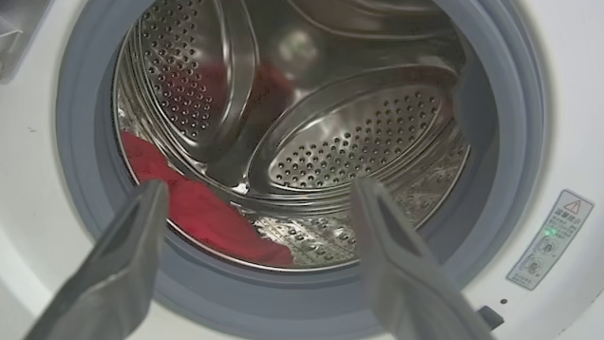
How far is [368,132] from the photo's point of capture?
2.481 feet

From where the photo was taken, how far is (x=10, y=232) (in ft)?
1.20

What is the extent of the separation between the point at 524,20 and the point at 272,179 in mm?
543

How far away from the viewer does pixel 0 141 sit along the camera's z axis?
13.17 inches

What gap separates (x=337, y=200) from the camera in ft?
2.58

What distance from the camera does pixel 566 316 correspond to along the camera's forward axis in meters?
0.37

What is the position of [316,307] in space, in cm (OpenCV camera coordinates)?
(1.2, 12.2, 41.8)

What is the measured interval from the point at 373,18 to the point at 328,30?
2.56 inches

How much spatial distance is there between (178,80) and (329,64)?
238 millimetres

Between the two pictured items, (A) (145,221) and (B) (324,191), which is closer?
(A) (145,221)

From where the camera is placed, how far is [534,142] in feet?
1.06

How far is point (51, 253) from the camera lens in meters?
0.38

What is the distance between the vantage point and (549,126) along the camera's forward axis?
1.052 feet

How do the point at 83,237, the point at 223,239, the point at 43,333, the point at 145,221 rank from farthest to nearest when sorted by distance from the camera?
1. the point at 223,239
2. the point at 83,237
3. the point at 145,221
4. the point at 43,333

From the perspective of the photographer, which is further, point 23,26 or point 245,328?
point 245,328

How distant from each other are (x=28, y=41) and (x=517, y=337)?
0.43m

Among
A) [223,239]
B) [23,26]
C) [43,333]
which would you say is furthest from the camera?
[223,239]

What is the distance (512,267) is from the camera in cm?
37.1

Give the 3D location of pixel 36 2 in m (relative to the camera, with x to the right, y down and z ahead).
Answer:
(-0.172, -0.109, 0.288)

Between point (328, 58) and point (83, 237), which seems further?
point (328, 58)

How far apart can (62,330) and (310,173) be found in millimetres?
718

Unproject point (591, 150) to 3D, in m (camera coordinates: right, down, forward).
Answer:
(0.193, -0.013, 0.325)

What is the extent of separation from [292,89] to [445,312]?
0.66m
